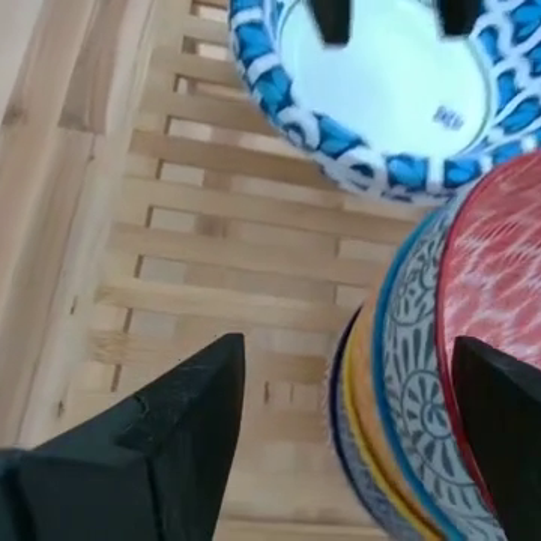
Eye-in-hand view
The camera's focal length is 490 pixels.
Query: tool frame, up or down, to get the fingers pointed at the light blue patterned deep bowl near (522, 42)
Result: up
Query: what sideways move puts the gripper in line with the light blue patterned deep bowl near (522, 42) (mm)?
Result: 112 millimetres right
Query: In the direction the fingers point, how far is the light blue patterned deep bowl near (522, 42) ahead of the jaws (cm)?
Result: 21.0 centimetres
